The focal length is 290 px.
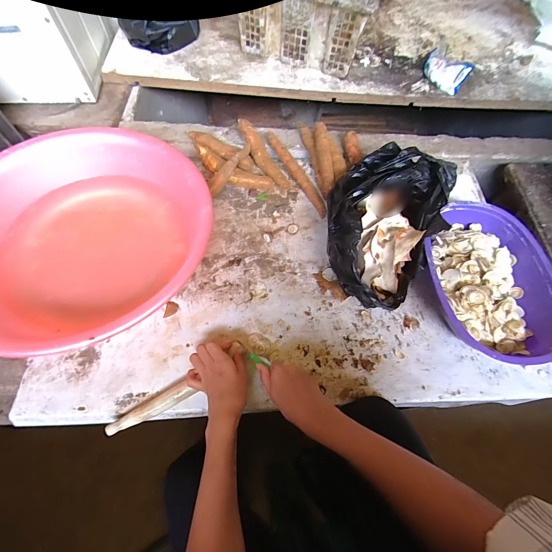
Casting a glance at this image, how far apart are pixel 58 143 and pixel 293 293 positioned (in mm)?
509

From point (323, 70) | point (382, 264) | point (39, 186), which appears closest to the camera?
point (382, 264)

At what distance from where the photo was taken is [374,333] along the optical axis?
51.3cm

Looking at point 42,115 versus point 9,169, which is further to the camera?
point 42,115

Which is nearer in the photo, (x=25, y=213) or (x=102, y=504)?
(x=25, y=213)

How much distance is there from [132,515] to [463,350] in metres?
1.006

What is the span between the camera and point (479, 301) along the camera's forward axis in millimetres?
486

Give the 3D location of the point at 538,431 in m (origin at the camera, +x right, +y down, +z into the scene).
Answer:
(1.056, 0.627, 1.163)

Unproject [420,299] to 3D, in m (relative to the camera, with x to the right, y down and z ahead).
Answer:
(0.272, 0.044, 0.545)

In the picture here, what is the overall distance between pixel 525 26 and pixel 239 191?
1.121m

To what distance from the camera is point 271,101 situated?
1.387 m

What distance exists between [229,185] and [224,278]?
233 millimetres

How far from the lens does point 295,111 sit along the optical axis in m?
1.420

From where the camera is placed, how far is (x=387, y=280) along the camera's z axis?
48.2 centimetres

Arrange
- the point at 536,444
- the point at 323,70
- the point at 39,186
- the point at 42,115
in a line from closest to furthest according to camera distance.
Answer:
1. the point at 39,186
2. the point at 42,115
3. the point at 323,70
4. the point at 536,444

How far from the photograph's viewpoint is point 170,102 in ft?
3.212

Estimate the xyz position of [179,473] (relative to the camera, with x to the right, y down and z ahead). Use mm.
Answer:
(-173, 354, 517)

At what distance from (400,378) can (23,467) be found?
1.096 meters

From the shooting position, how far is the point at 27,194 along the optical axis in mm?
531

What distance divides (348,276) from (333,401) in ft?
0.667

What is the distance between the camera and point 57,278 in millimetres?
498

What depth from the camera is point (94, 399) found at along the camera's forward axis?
44.8 cm

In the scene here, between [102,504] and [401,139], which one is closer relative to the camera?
[401,139]
